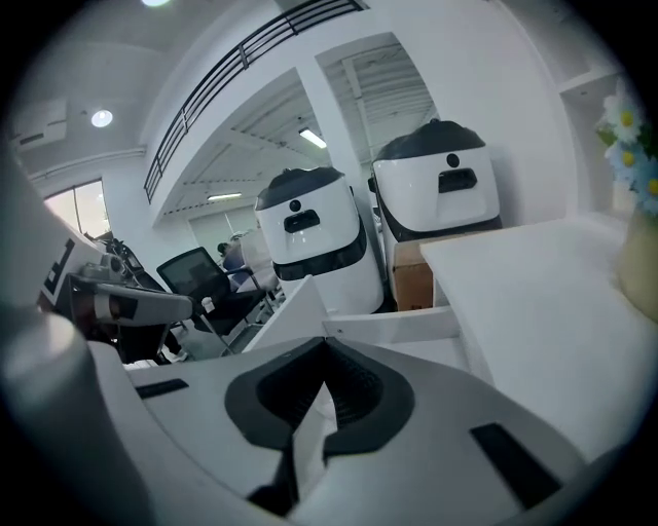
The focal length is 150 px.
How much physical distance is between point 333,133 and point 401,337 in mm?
1517

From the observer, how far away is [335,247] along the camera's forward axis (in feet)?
2.36

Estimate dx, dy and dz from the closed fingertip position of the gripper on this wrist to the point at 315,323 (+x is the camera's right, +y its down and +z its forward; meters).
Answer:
(-0.021, 0.079, 0.199)

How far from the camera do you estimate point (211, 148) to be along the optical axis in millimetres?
1736

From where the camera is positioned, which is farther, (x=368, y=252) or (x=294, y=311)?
(x=368, y=252)

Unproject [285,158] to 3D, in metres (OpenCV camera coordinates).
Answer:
(-1.209, -2.826, 3.795)

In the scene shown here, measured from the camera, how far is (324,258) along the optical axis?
2.418 feet

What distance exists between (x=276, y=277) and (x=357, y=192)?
1.07 meters

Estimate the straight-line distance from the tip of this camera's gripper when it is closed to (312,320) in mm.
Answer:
205

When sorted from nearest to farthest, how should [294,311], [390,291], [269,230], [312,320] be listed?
[294,311]
[312,320]
[269,230]
[390,291]

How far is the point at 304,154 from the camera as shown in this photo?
393.5 cm

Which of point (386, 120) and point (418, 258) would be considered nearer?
point (418, 258)

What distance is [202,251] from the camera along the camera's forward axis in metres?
1.20

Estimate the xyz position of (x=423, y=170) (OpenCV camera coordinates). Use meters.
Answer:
(0.345, -0.328, 0.468)

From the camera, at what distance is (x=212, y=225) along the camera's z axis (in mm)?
4896

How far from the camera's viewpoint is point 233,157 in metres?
2.70

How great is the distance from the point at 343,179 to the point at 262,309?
5.017 feet

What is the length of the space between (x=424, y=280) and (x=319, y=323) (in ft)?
0.93

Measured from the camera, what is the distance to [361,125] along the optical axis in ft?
9.84

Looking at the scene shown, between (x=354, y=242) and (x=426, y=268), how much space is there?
42.2 cm

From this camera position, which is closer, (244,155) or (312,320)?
(312,320)

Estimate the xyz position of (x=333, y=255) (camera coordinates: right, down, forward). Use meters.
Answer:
(0.024, -0.021, 0.731)

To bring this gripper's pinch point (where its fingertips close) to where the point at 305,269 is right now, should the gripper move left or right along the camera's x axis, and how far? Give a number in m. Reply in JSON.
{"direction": "left", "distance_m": 0.106}

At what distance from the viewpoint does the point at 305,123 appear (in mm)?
2470

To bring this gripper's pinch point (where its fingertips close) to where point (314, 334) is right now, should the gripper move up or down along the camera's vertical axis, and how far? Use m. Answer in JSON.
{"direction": "down", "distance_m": 0.098}

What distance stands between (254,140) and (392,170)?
3.06 meters

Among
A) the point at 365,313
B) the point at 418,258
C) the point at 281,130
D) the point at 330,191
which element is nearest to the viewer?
the point at 418,258
